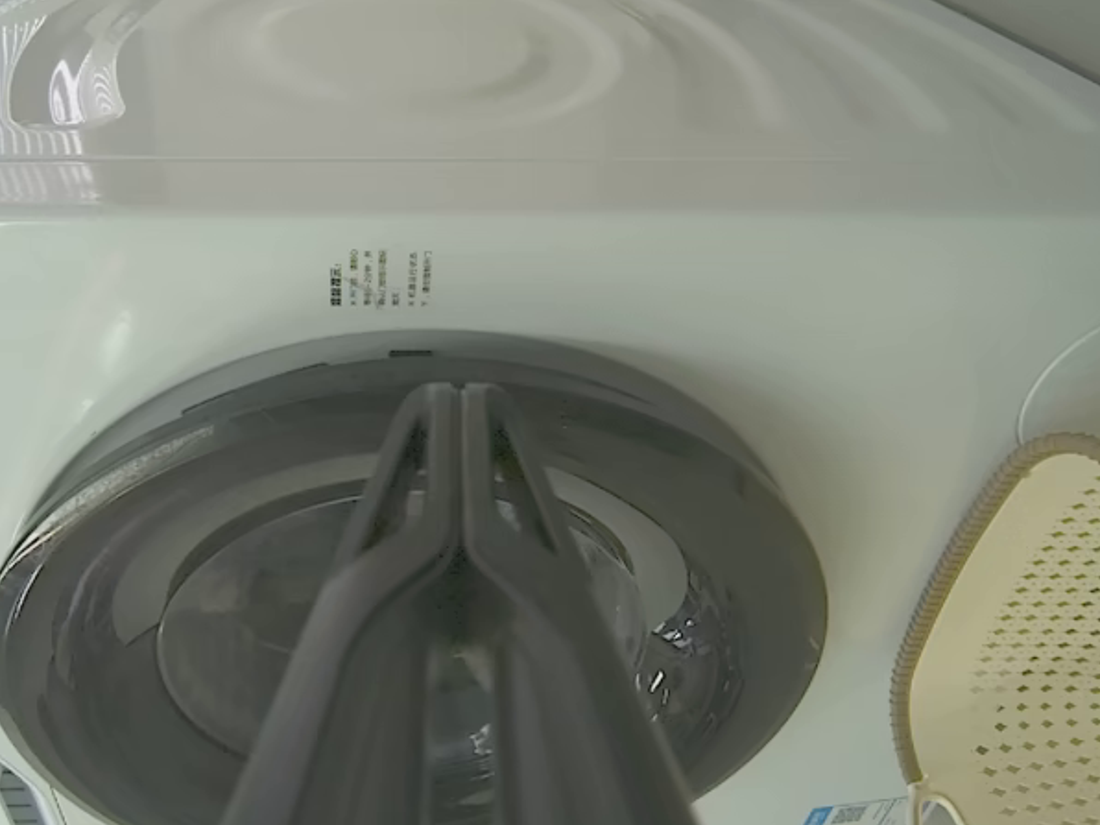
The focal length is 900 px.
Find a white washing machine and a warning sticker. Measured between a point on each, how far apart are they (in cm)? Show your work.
White washing machine: pixel (54, 263), depth ≈ 40.2 cm
Warning sticker: pixel (382, 277), depth ≈ 41.9 cm
Offset across the image ≈ 14.5 cm
Depth offset = 41.9 - 40.2 = 1.7 cm
Straight-line distance = sqrt(offset across the image^2 + depth offset^2) = sqrt(14.5^2 + 1.7^2) = 14.6 cm
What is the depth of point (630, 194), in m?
0.420
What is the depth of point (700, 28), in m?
0.682
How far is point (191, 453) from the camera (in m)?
0.419
